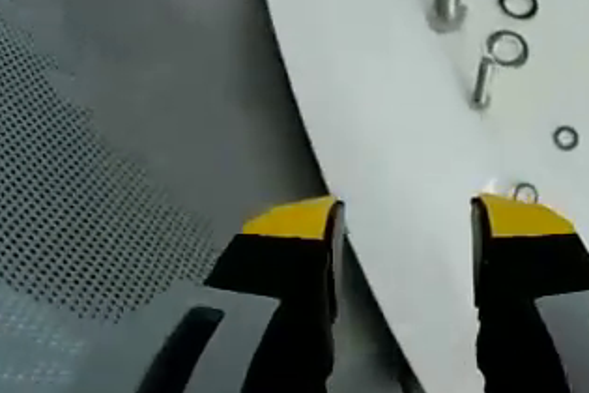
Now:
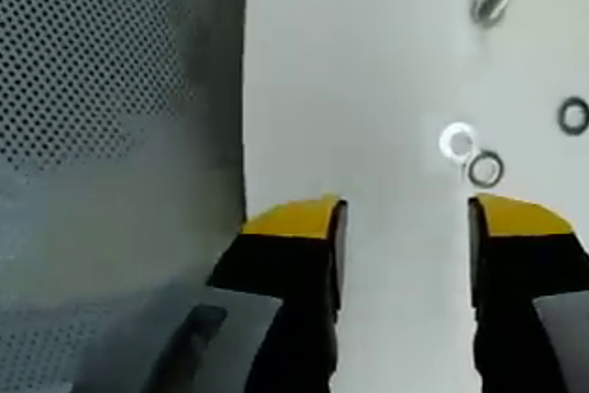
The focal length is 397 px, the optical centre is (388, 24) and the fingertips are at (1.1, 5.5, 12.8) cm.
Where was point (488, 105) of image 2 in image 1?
[502, 155]
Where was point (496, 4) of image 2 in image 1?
[482, 92]
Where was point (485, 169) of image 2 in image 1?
[524, 195]
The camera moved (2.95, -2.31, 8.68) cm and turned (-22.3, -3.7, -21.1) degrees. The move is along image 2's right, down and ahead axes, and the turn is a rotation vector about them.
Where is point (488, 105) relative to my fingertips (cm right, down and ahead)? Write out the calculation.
In image 1: (502, 155)
Lens distortion: too large to triangulate
Depth ≈ 18.3 cm
Right of the camera ≈ 4.8 cm
Down from the camera ≈ 3.9 cm
From the fingertips = (right, down, depth) − fingertips = (4.8, 3.9, 18.3) − (1.1, 5.5, 12.8) = (3.7, -1.6, 5.5) cm
Would the fingertips close on that exact spot? no
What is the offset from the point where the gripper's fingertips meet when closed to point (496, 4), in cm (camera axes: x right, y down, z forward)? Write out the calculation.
In image 1: (482, 92)
Lens distortion: too large to triangulate
Depth ≈ 17.2 cm
Right of the camera = (x − centre x) × depth ÷ focal length = (496 − 388) × 17.2 ÷ 397 = 4.7 cm
Down from the camera = (y − centre y) × depth ÷ focal length = (4 − 24) × 17.2 ÷ 397 = -0.9 cm
From the fingertips = (right, down, depth) − fingertips = (4.7, -0.9, 17.2) − (1.1, 5.5, 12.8) = (3.6, -6.4, 4.4) cm
Would the fingertips close on that exact spot? no
